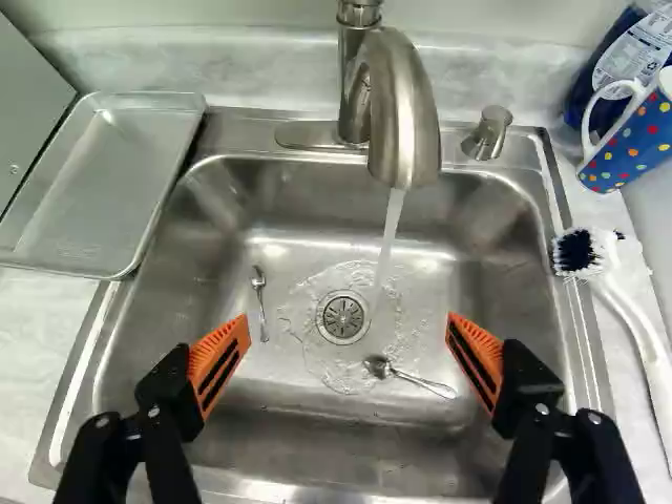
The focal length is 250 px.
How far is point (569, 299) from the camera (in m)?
0.317
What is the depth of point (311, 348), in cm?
49.8
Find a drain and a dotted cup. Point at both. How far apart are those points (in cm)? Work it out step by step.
Drain: at (343, 316), depth ≈ 51.7 cm
Dotted cup: at (630, 143), depth ≈ 29.4 cm
Difference across the image ≈ 43.8 cm
Depth difference = 51.7 - 29.4 = 22.3 cm
Straight-line distance = √(difference across the image² + depth difference²) = √(43.8² + 22.3²) = 49.2 cm
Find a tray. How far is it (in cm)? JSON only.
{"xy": [89, 200], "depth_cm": 36.7}
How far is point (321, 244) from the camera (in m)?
0.551
